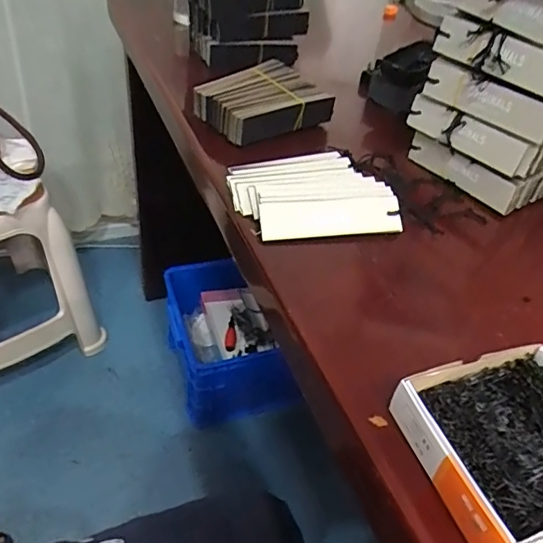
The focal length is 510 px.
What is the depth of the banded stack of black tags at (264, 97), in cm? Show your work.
Endpoints: (198, 118), (316, 86)
Physical size ≈ 14.3 cm
Size in the image = √((316 - 198)² + (118 - 86)²) = 122 px
Distance = focal length × physical size / size in the image = 510 × 14.3 / 122 = 59.8 cm
